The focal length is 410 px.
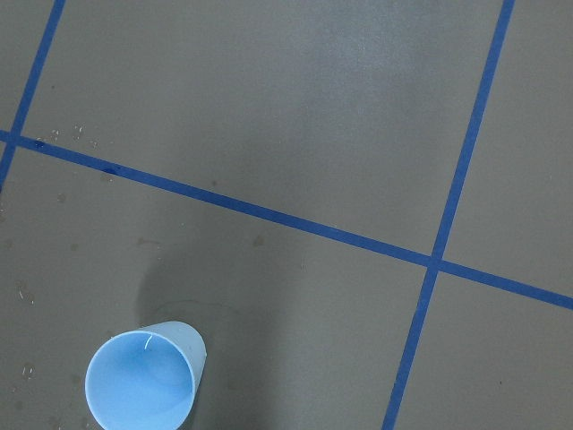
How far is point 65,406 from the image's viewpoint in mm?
365

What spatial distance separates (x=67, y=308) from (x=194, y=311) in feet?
0.375

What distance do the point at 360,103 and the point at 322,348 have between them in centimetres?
21.9

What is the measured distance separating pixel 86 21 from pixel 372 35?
0.857 feet

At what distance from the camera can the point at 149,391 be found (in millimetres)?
334

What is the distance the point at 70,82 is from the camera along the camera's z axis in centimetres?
37.6

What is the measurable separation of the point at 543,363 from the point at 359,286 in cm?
17.1

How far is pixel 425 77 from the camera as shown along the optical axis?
14.48 inches

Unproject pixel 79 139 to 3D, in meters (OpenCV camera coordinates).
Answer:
(-0.188, -0.067, 0.374)

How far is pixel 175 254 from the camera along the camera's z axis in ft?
1.205

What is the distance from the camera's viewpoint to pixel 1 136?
376 millimetres

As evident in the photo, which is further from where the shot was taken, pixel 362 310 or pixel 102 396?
pixel 362 310

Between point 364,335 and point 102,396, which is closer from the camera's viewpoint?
point 102,396

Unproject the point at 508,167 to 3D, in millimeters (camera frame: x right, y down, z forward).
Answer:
(195, -40, 363)

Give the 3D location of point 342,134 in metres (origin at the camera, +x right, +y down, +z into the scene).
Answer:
(0.050, -0.070, 0.368)

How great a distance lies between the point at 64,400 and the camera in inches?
14.36

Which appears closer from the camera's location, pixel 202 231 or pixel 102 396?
pixel 102 396

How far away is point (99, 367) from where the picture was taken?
29.0 cm

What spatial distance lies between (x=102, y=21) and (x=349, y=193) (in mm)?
275

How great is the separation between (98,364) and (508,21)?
1.438 feet

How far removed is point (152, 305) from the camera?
1.201 ft
